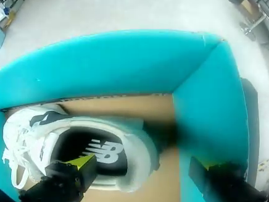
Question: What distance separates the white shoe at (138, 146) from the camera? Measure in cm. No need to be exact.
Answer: approx. 9 cm

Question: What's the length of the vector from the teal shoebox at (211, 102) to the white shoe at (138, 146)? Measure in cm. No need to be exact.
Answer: approx. 8 cm

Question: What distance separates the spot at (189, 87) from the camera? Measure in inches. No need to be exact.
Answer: approx. 6 in

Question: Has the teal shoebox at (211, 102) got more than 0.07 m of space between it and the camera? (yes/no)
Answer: yes

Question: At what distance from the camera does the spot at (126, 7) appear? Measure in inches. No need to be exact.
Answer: approx. 11 in

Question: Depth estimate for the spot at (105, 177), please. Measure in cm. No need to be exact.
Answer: approx. 11 cm

